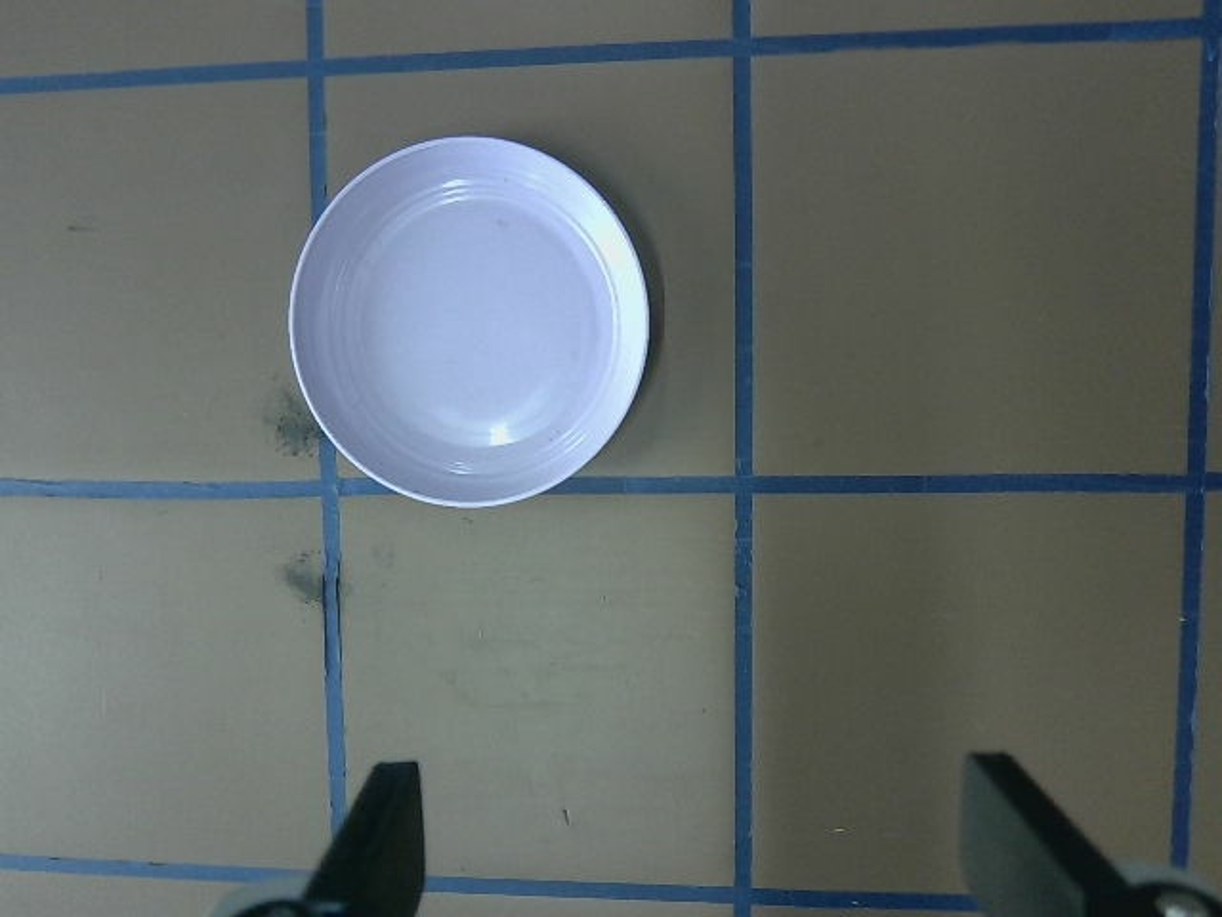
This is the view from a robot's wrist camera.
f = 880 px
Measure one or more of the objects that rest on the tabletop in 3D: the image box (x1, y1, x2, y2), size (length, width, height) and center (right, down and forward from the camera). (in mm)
- white plate: [288, 138, 647, 506]; [196, 193, 22]; [-79, -74, 496] mm

